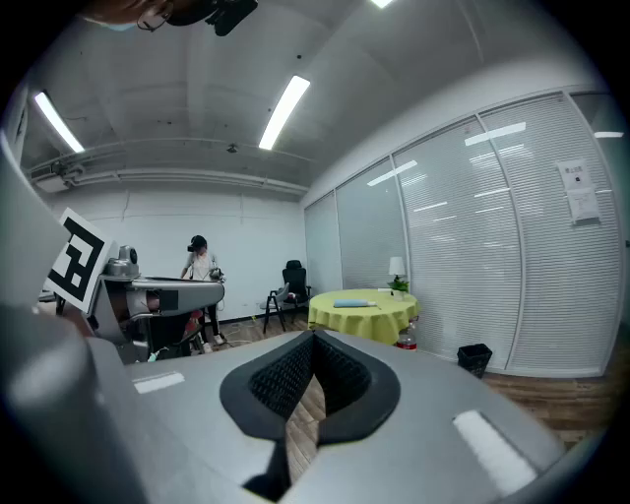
Find the real distance, not the image one, between the point at x=454, y=250 and the point at x=399, y=286.
Answer:
2.2ft
nearer the camera? the point at x=283, y=205 or the point at x=454, y=250
Answer:
The point at x=454, y=250
What's the depth of the point at x=209, y=174 in this frame?
Answer:
7.0ft
which is nearer, the point at x=190, y=173 or the point at x=405, y=135
Answer:
The point at x=405, y=135
Next: depth of the point at x=298, y=121 minus depth of the point at x=399, y=286.
Answer:
3.4ft
